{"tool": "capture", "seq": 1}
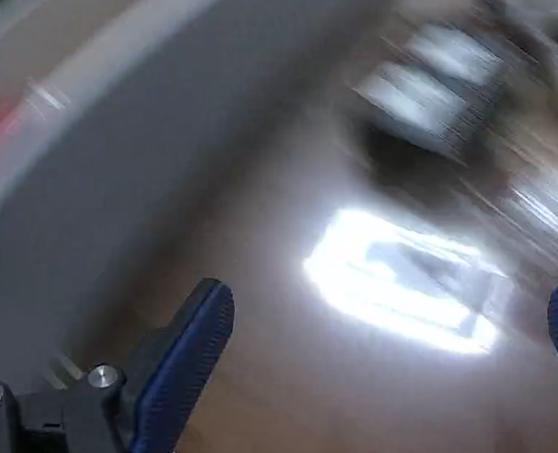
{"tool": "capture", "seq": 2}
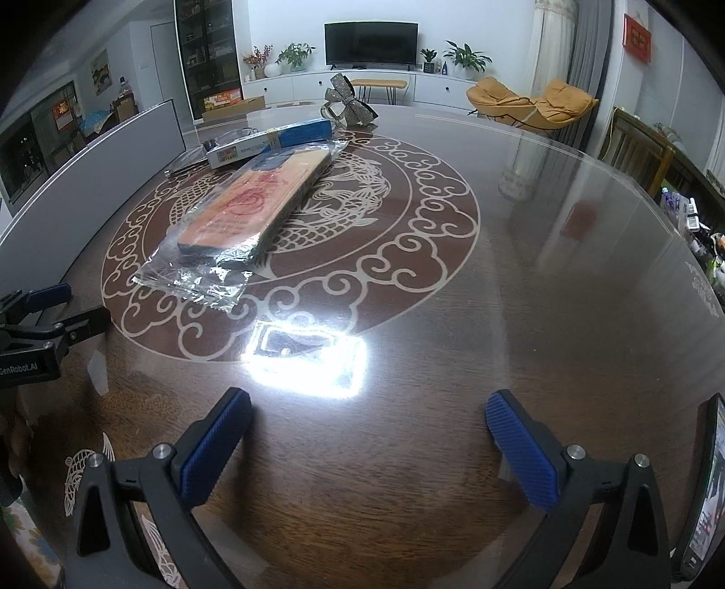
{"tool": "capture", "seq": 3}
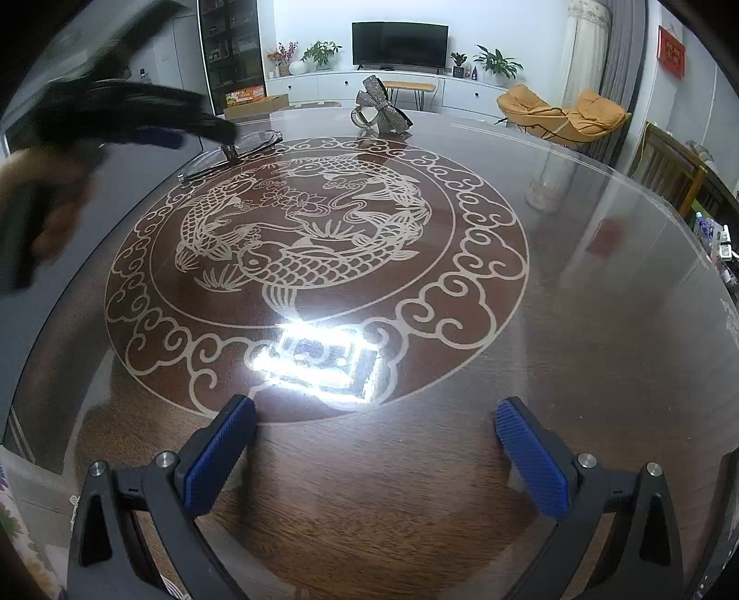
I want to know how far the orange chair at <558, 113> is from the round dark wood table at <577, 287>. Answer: About 69.0 in apart.
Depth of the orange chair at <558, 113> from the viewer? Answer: Estimated at 42.1 in.
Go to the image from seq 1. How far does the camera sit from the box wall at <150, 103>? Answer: 8.0 in from the camera.
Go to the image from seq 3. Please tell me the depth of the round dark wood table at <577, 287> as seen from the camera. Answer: Maybe 6.3 in.
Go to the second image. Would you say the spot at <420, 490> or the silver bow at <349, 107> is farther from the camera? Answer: The silver bow at <349, 107> sits farther back.
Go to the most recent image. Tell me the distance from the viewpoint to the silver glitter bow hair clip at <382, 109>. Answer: About 11.3 in.
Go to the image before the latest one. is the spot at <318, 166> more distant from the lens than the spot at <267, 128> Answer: No
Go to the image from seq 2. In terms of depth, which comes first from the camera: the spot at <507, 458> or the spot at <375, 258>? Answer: The spot at <507, 458> is nearer.
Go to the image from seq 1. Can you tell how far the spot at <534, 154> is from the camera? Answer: I'd say 8.0 in.
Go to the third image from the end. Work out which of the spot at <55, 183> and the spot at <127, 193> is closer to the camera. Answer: Pretty sure it's the spot at <55, 183>.
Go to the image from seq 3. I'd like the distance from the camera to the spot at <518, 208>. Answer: Somewhere near 8.4 in.
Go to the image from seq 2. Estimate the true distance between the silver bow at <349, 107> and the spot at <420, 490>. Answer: I get 16.4 in.
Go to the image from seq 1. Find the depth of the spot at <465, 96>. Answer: Around 7.7 in.
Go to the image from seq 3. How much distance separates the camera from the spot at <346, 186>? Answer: The depth is 9.0 in.
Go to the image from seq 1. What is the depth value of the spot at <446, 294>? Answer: It's roughly 7.1 in from the lens.
